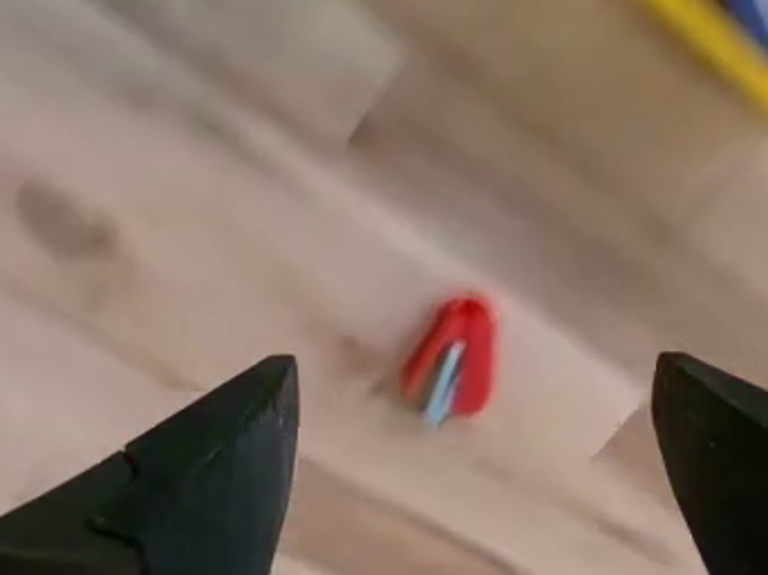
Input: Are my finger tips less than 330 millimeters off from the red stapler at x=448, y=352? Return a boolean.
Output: True
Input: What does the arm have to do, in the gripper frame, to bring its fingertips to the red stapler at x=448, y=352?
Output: Right by 1 millimeter, down by 66 millimeters and forward by 134 millimeters
